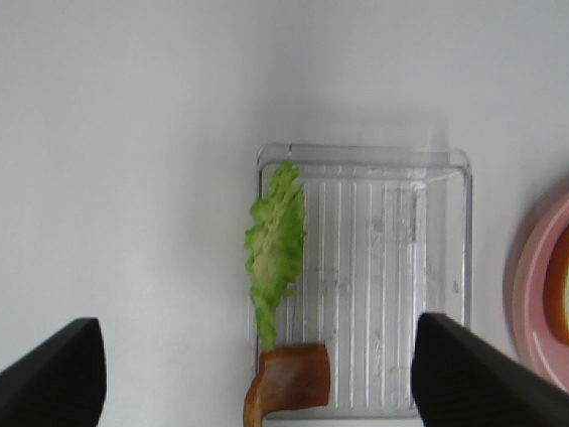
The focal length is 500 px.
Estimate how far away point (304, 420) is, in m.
0.350
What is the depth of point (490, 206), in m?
0.362
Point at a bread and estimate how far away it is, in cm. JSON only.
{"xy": [563, 282], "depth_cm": 34.3}
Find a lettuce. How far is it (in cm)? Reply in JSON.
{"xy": [272, 227], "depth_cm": 29.8}
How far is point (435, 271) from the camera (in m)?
0.357
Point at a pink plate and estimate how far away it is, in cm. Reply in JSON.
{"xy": [556, 362], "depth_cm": 35.8}
